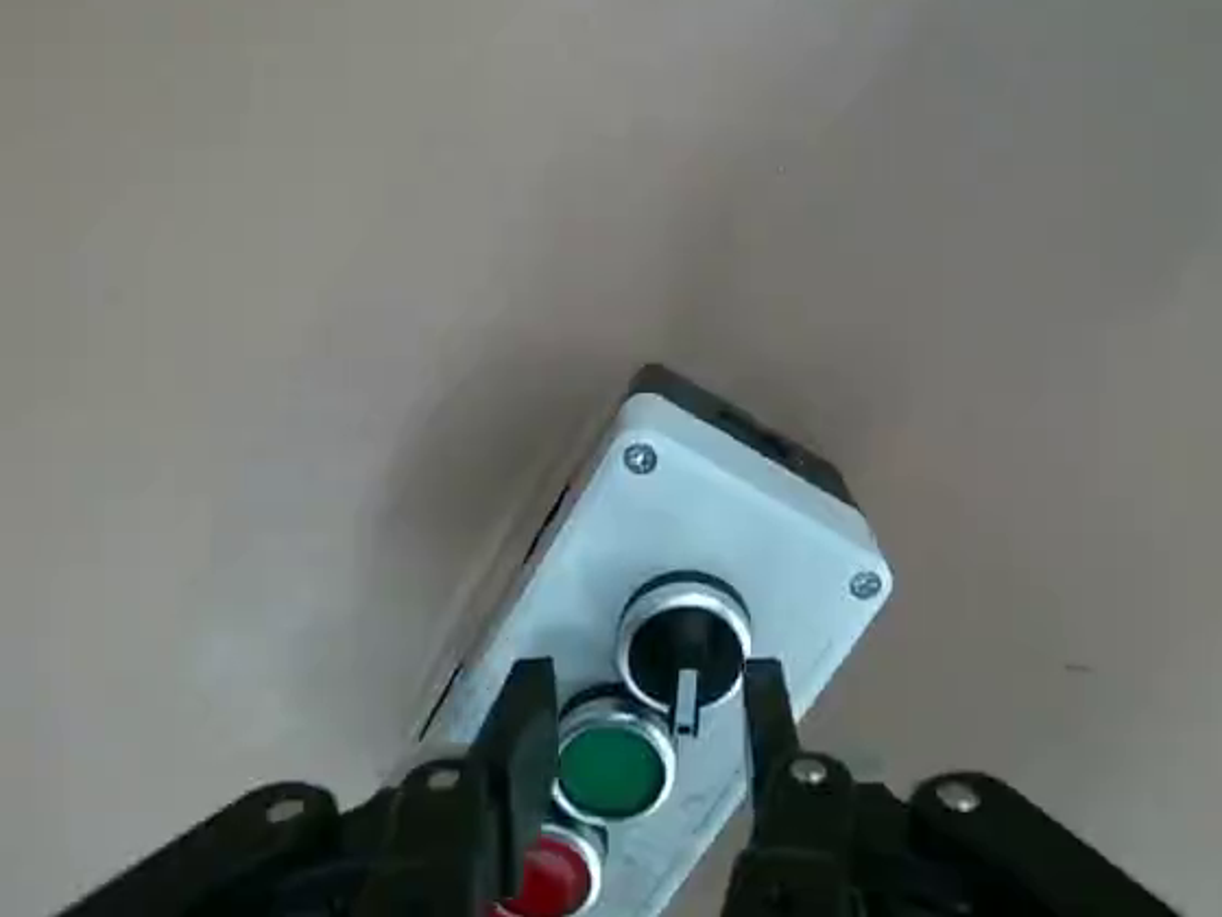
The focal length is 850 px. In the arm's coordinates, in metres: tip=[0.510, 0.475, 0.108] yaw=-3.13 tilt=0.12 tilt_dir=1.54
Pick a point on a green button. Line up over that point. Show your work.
Green button: at (607, 765)
Where the gripper would land: (660, 639)
Error right in the image ≈ -0.011 m
Error up in the image ≈ -0.030 m
Image right, in the arm's axes = (cos(yaw), sin(yaw)) = (cos(-3.13), sin(-3.13)) = (-1.000, -0.012)
Image up, in the arm's axes = (-sin(yaw), cos(yaw)) = (0.012, -1.000)
Move = error right · image right + error up · image up = -0.011 · (-1.000, -0.012) + (-0.030) · (0.012, -1.000) = (0.011, 0.030) m
New position = tip + move = (0.510, 0.475) + (0.011, 0.030) = (0.521, 0.505) m
Distance to move = √(0.011² + 0.030²) = 0.032 m
Lined up to begin with (within 0.02 m)? 0.032 ≥ 0.02, so no
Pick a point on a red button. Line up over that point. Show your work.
Red button: at (555, 872)
Where the gripper would land: (660, 639)
Error right in the image ≈ -0.025 m
Error up in the image ≈ -0.057 m
Image right, in the arm's axes = (cos(yaw), sin(yaw)) = (cos(-3.13), sin(-3.13)) = (-1.000, -0.012)
Image up, in the arm's axes = (-sin(yaw), cos(yaw)) = (0.012, -1.000)
Move = error right · image right + error up · image up = -0.025 · (-1.000, -0.012) + (-0.057) · (0.012, -1.000) = (0.024, 0.057) m
New position = tip + move = (0.510, 0.475) + (0.024, 0.057) = (0.534, 0.532) m
Distance to move = √(0.024² + 0.057²) = 0.062 m
Lined up to begin with (within 0.02 m)? 0.062 ≥ 0.02, so no
